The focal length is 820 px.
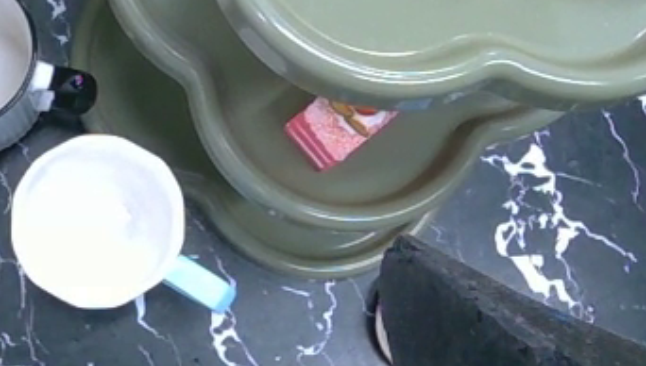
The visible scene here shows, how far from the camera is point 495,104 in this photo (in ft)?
1.32

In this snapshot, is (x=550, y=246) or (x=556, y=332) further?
(x=550, y=246)

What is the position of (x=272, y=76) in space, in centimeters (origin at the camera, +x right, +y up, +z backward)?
(-2.4, 4.9, -37.8)

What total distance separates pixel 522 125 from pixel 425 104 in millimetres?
140

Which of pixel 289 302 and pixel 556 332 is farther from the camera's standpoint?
pixel 289 302

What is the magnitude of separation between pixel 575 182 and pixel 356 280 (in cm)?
15.7

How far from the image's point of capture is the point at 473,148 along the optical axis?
39.2 cm

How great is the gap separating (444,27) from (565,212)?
0.31 meters

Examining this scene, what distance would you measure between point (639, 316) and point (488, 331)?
1.613 feet

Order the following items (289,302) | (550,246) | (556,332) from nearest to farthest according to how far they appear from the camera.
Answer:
(556,332) < (289,302) < (550,246)

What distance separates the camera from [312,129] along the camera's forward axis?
0.35 metres

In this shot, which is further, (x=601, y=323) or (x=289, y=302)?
(x=601, y=323)

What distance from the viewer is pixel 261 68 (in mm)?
376

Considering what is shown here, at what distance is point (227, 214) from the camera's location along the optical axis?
1.616 ft

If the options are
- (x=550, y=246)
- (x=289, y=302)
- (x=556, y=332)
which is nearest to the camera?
(x=556, y=332)

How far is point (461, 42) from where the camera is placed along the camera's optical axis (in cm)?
27.8

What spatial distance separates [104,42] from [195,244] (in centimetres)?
13.6

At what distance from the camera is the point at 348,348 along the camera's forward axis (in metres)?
0.52

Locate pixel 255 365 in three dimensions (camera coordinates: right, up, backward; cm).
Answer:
(-4.2, -10.9, -49.9)

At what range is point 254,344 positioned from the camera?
50.0 cm

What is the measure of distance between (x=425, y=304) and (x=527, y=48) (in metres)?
0.17

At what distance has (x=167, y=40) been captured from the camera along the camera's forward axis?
0.36 metres

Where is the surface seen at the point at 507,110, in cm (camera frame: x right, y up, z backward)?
(8.2, 3.4, -40.3)
